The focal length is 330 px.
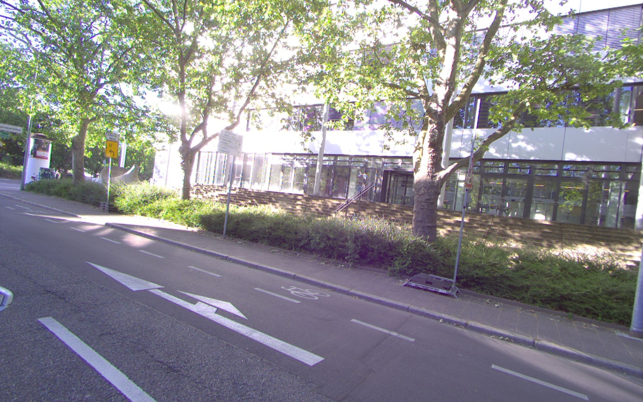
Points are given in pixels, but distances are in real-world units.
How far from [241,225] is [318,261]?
350 centimetres

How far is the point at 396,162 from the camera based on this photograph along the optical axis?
88.9 feet

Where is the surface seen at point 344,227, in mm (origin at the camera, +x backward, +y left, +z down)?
(-9788, -629, 515)

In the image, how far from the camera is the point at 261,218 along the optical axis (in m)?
12.0

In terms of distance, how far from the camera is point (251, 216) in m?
11.9

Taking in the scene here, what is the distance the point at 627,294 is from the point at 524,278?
1.75 m

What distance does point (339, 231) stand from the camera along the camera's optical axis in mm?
9608

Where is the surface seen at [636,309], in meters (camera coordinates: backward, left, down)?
(-5.79, -5.49, 1.67)

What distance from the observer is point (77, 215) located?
13309mm

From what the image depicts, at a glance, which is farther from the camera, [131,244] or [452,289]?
[131,244]

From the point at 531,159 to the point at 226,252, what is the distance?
16.9m

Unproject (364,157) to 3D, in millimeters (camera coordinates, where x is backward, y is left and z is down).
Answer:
(-23399, -2916, -3586)

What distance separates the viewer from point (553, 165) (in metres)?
21.1

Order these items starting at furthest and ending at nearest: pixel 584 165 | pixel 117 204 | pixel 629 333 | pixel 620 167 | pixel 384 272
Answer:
pixel 584 165
pixel 620 167
pixel 117 204
pixel 384 272
pixel 629 333

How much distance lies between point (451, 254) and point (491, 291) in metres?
1.45

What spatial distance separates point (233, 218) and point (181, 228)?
2.22 metres

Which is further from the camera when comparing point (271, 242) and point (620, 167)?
point (620, 167)

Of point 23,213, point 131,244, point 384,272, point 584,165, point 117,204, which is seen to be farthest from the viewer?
point 584,165

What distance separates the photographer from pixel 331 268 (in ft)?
28.4

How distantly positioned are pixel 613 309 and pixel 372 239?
4957 mm

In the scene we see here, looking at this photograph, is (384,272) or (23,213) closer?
(384,272)

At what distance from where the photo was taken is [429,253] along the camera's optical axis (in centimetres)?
792

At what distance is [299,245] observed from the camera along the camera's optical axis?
9942mm
